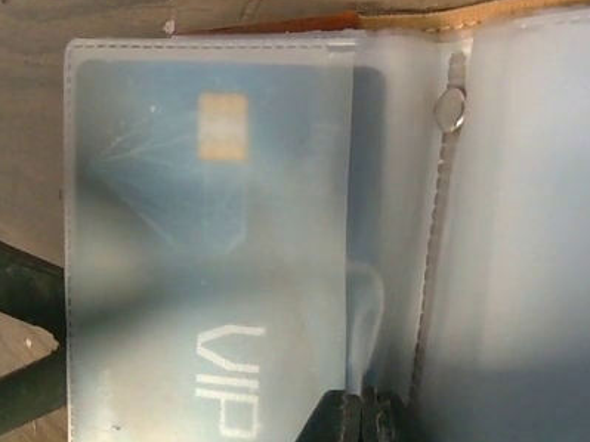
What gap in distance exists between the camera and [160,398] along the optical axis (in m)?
0.105

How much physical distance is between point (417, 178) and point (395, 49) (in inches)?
0.78

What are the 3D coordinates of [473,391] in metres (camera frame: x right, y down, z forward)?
(0.027, 0.026, 0.085)

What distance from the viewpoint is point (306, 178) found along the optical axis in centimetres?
9.1

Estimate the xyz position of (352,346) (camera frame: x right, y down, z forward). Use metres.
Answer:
(0.009, 0.020, 0.091)

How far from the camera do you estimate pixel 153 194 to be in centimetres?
10.1

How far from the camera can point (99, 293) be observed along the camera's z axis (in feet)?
0.350

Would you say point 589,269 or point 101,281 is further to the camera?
point 101,281

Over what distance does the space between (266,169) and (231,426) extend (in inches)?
1.77

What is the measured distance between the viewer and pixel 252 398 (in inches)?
3.89

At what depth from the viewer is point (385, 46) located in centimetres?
8.6

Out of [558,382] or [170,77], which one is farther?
[170,77]

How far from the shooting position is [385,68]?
0.086 m

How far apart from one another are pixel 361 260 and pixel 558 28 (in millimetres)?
44

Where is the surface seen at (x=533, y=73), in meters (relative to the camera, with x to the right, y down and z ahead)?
(0.033, -0.021, 0.077)

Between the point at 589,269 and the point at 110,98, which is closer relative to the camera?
the point at 589,269

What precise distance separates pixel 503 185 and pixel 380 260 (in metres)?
0.022

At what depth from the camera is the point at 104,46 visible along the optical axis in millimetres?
101

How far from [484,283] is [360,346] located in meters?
0.022

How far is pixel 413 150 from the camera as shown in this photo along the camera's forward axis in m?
0.088

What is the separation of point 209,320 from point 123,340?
0.018m
